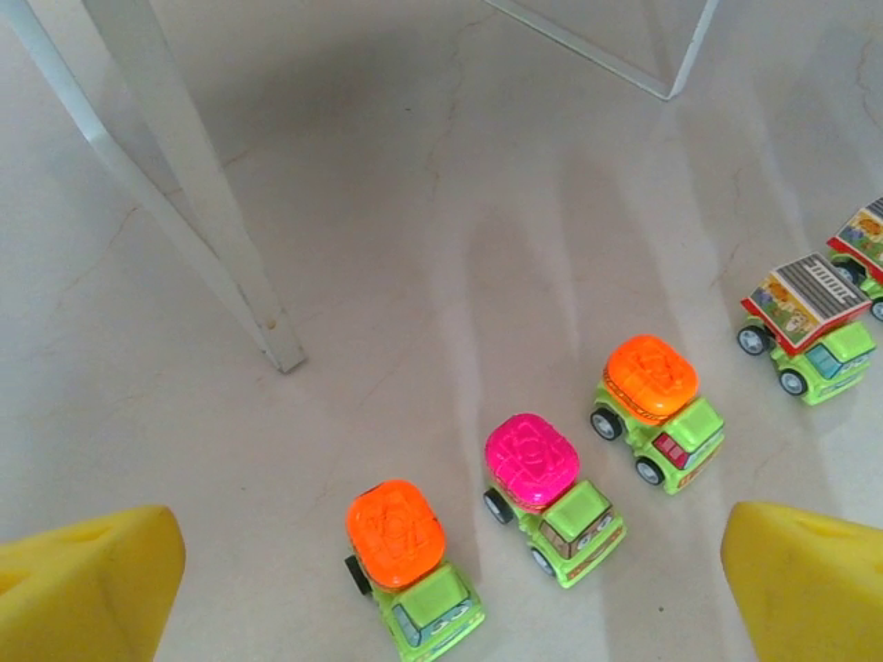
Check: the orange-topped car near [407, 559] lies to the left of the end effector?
yes
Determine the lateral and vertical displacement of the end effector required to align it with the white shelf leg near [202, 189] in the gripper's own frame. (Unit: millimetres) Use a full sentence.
Aligning the claw with the white shelf leg near [202, 189] in gripper coordinates takes 67mm left and 43mm up.
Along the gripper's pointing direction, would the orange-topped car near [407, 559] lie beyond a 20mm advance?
yes
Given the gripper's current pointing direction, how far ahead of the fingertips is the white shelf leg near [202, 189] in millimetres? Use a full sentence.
Projected onto the approach axis, the distance from the fingertips to the white shelf leg near [202, 189] comes to 77mm.
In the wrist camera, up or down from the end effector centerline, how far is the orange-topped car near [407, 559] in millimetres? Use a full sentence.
In the wrist camera image, the vertical offset of the orange-topped car near [407, 559] from the gripper's pointing line is 53mm down.
